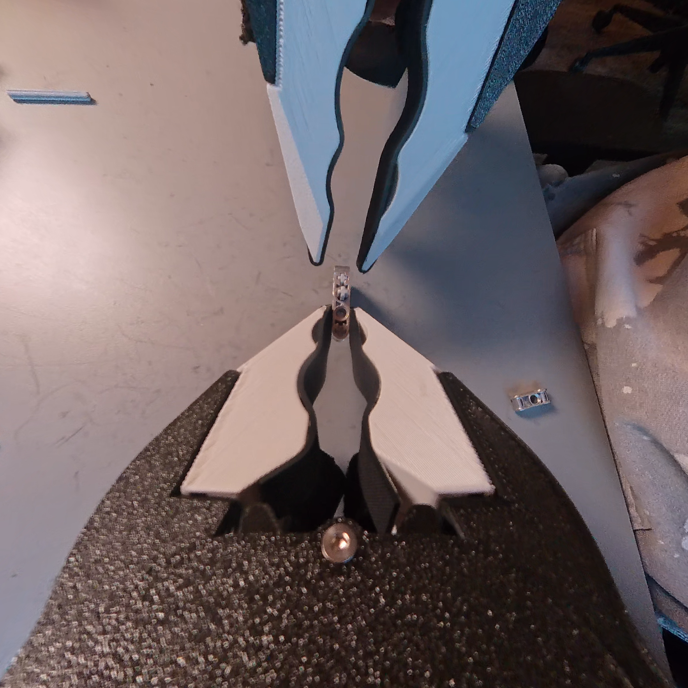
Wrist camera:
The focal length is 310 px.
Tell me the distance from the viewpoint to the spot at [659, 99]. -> ~1332mm
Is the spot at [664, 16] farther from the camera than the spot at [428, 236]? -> Yes
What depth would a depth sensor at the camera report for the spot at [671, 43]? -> ~1188mm
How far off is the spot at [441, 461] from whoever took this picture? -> ~70mm
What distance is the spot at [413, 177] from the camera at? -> ~116mm
